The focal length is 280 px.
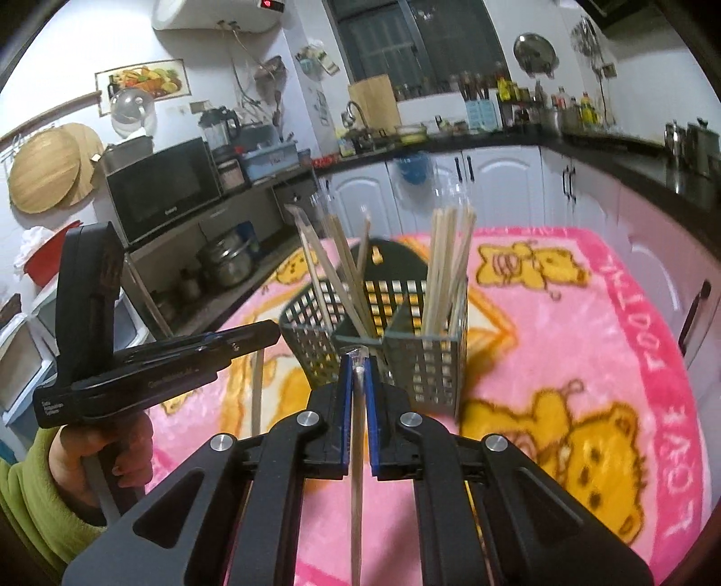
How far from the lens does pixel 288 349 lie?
1.372ft

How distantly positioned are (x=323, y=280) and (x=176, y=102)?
5.084ft

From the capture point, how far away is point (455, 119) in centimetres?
147.7

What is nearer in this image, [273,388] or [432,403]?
[432,403]

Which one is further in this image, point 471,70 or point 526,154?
point 471,70

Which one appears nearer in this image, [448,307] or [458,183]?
[448,307]

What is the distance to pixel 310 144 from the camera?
1.696 m

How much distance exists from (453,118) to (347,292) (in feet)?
5.934

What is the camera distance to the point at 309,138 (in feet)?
5.507

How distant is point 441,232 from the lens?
0.235m

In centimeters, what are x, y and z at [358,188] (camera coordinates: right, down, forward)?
(0.3, -61.4, 150.1)

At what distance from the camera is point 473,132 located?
132.0 cm

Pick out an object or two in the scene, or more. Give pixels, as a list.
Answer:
- thinner wrapped skewer (357, 473)

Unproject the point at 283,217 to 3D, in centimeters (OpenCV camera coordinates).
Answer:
(-50.5, -53.2, 178.6)

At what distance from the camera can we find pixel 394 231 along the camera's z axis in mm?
1581

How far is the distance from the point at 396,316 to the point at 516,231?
471 mm

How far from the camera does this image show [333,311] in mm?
332

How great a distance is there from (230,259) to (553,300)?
1096 mm
